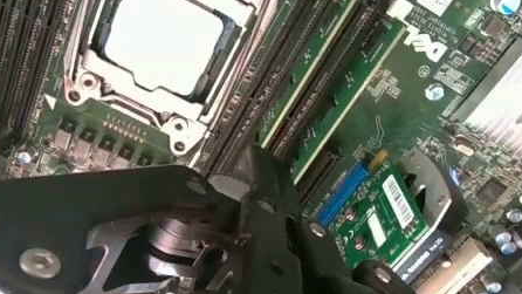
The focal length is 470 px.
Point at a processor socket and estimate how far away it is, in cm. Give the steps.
Position in the image: (174, 15)
Edge pixels: (75, 15), (248, 61)
Size in pixels = sqrt((248 - 75)**2 + (61 - 15)**2) = 179 px
Real size ~ 7.9 cm
Depth = focal length * real size / size in pixels = 470 * 7.9 / 179 = 20.7 cm
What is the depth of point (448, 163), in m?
0.234
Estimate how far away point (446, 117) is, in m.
0.221
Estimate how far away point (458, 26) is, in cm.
19.8
